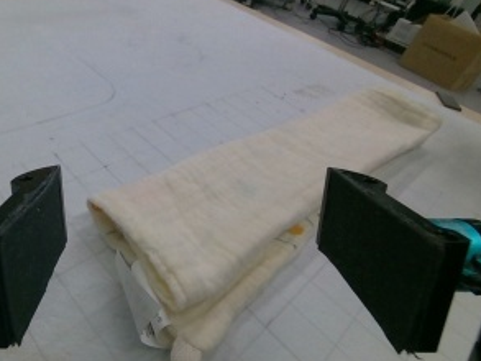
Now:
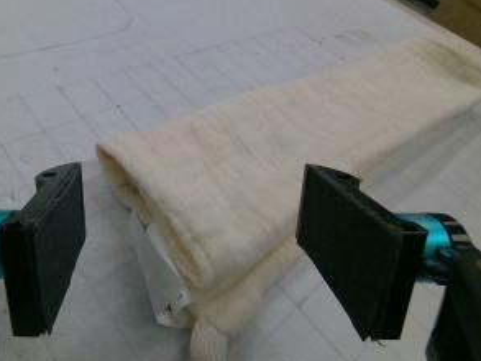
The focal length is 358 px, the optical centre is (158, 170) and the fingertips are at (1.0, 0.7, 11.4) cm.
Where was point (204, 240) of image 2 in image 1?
[177, 270]
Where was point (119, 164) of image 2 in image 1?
[106, 215]
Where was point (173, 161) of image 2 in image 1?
[150, 209]
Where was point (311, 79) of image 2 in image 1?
[271, 132]
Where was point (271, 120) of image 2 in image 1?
[235, 169]
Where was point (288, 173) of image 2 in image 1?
[249, 212]
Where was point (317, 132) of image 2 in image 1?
[275, 176]
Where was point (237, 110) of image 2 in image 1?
[205, 163]
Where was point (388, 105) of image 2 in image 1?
[338, 149]
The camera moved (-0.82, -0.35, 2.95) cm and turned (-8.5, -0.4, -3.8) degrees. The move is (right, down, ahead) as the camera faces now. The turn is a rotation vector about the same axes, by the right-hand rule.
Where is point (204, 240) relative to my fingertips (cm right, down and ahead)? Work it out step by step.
Match in image 1: (177, 270)
Lens distortion: small
With the camera's turn undone = (177, 270) rotated by (8.5, 0.4, 3.8) degrees = (174, 216)
Shift in x = 174 - 204 = -30 px
Pixels from centre = 174 - 158 = 16 px
Depth = (focal length * move right - pixels from centre * move ahead) / shift = (358 * (-0.82) - 16 * 2.95) / (-30) = (-293.56 - 47.2) / (-30) = -340.76 / (-30) = 11.4 cm
Right of the camera = (x - centre x) * depth / focal length = (204 - 158) * 11.4 / 358 = 1.5 cm
Down from the camera = (y - centre y) * depth / focal length = (240 - 170) * 11.4 / 358 = 2.2 cm
Offset = (right, down, depth) - fingertips = (1.5, 2.2, 11.4) - (1.0, 0.7, 11.4) = (0.5, 1.5, 0.0) cm
Between the fingers? maybe
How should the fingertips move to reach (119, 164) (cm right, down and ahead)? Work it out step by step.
Match in image 1: (106, 215)
Lens distortion: small
With the camera's turn undone = (106, 215) rotated by (8.5, 0.4, 3.8) degrees = (108, 158)
Shift in x = 108 - 119 = -11 px
Pixels from centre = 108 - 158 = -50 px
Depth = (focal length * move right - pixels from centre * move ahead) / shift = (358 * (-0.82) - (-50) * 2.95) / (-11) = (-293.56 - (-147.5)) / (-11) = -146.06 / (-11) = 13.3 cm
Right of the camera = (x - centre x) * depth / focal length = (119 - 158) * 13.3 / 358 = -1.4 cm
Down from the camera = (y - centre y) * depth / focal length = (164 - 170) * 13.3 / 358 = -0.2 cm
Offset = (right, down, depth) - fingertips = (-1.4, -0.2, 13.3) - (1.0, 0.7, 11.4) = (-2.4, -0.9, 1.9) cm
Between the fingers? no
